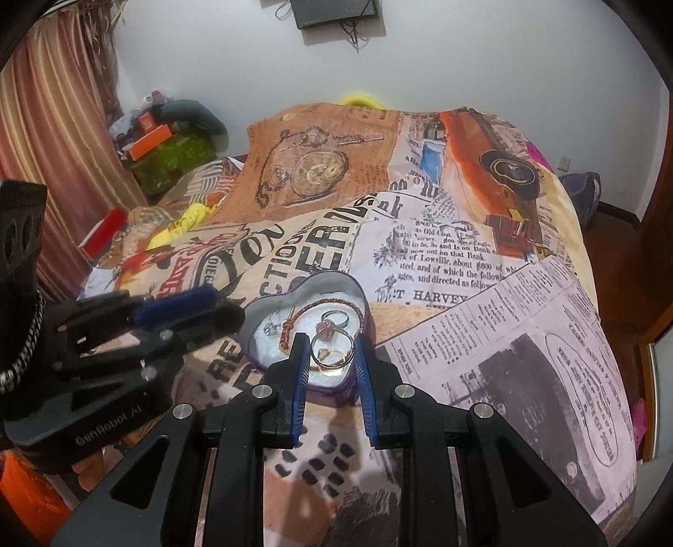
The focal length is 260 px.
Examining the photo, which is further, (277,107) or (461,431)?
(277,107)

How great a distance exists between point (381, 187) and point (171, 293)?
347mm

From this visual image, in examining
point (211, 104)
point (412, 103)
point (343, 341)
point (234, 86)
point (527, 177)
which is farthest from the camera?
point (211, 104)

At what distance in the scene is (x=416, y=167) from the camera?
0.436m

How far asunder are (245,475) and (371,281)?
19.9 cm

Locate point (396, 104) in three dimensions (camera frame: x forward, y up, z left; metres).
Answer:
(1.077, 0.881, -0.347)

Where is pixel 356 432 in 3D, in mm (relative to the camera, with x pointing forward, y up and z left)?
(145, -99, -18)

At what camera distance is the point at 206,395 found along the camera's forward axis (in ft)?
0.567

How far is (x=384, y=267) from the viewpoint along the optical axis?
0.771 feet

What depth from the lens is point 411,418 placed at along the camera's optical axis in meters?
0.067

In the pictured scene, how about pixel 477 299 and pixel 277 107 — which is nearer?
pixel 477 299

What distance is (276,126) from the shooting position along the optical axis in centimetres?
55.8

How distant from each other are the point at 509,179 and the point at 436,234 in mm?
350

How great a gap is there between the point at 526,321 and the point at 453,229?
0.127m

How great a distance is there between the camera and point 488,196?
413 mm

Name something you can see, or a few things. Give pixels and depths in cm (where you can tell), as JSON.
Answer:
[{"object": "purple heart-shaped tin", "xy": [361, 303], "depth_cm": 18.6}, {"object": "larger hoop", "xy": [332, 349]}]

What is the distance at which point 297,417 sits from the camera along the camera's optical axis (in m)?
0.073

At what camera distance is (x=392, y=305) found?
0.694 ft
